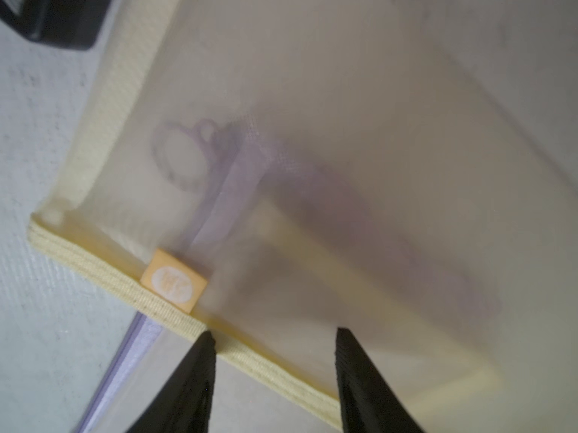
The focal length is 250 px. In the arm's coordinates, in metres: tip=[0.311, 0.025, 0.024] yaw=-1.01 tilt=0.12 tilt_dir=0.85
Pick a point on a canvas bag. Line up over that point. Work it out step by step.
Canvas bag: at (300, 68)
Where the gripper would land: (273, 318)
Error right in the image: about 0.008 m
Error up in the image: about 0.090 m
Image right, in the arm's axes = (cos(yaw), sin(yaw)) = (cos(-1.01), sin(-1.01)) = (0.532, -0.847)
Image up, in the arm's axes = (-sin(yaw), cos(yaw)) = (0.847, 0.532)
Move = error right * image right + error up * image up = 0.008 * (0.532, -0.847) + 0.090 * (0.847, 0.532) = (0.080, 0.041) m
Goal = tip + move = (0.311, 0.025) + (0.080, 0.041) = (0.391, 0.066) m
Length of the move = sqrt(0.080^2 + 0.041^2) = 0.090 m
Lined up before the move (within 0.02 m)? 0.090 >= 0.02, so no
